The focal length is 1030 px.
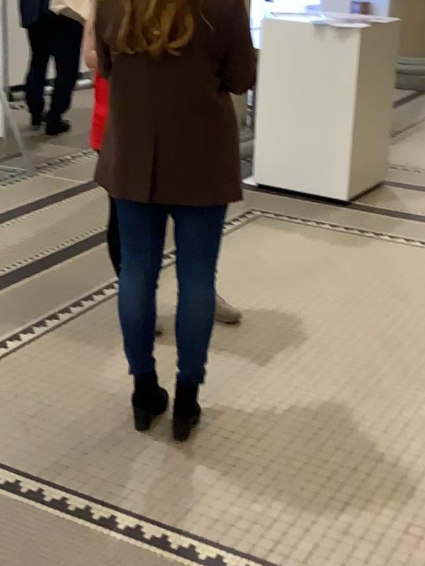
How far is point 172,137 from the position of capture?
9.46 ft

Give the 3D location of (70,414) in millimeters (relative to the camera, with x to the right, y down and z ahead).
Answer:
(-446, 407, 3306)

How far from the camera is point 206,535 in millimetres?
2752

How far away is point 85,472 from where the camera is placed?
3.00 meters

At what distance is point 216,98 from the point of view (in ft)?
9.43

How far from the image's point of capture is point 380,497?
2.97m

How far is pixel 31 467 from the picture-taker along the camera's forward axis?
301cm

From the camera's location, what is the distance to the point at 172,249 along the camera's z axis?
308 cm

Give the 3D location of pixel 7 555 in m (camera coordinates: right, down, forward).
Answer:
(-0.51, 0.67, 2.64)

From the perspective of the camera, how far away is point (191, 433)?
10.6ft

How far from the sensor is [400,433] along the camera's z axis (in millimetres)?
3314
